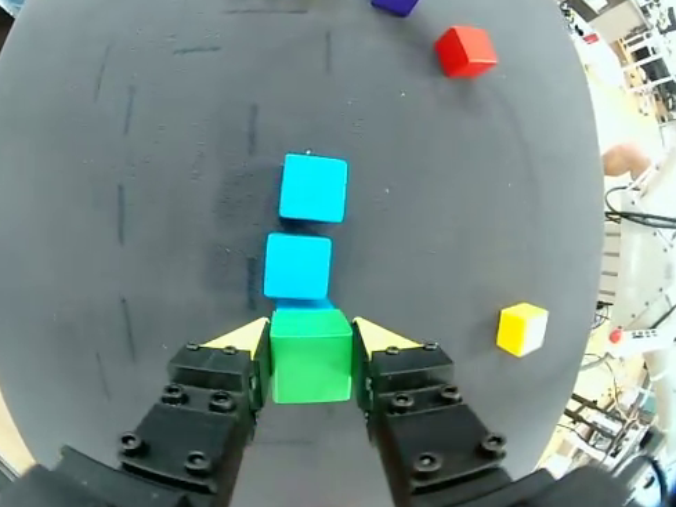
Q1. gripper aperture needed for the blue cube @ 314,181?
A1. About 3.0 centimeters

